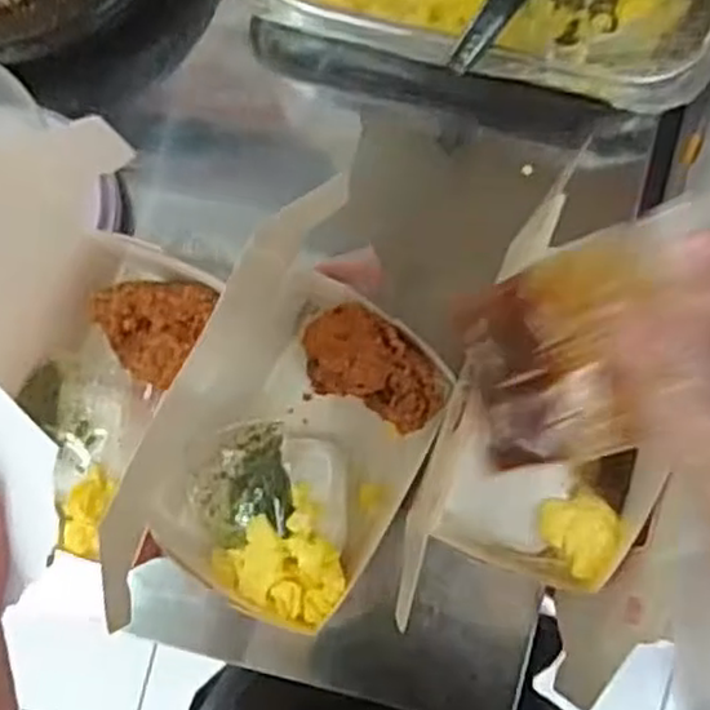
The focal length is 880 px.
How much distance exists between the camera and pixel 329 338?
0.531 meters

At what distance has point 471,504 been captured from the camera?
0.529 meters

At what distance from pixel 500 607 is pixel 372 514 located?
0.103m

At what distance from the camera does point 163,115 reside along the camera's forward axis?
65.3cm

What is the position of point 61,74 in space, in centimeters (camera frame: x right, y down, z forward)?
(-20.5, -19.2, 62.8)

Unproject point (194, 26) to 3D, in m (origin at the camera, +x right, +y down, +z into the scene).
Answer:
(-0.121, -0.241, 0.680)

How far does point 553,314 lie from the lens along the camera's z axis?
287 millimetres

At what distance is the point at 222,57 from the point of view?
682 mm

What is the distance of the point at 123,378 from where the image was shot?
1.834 ft

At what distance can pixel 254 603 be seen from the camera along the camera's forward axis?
1.707ft

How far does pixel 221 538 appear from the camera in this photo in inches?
20.94

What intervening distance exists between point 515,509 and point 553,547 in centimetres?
3.1

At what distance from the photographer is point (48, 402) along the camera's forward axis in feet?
1.789

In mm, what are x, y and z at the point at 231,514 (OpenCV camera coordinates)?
(-76, 99, 532)

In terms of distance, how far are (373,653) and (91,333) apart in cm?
29.0

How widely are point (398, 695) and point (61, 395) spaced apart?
296 mm
